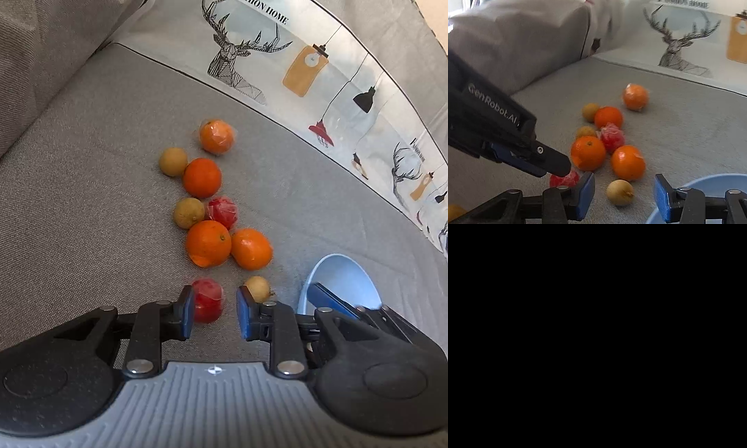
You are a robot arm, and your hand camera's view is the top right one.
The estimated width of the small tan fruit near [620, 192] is 2.7 centimeters.
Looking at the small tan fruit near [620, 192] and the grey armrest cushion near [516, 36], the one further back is the grey armrest cushion.
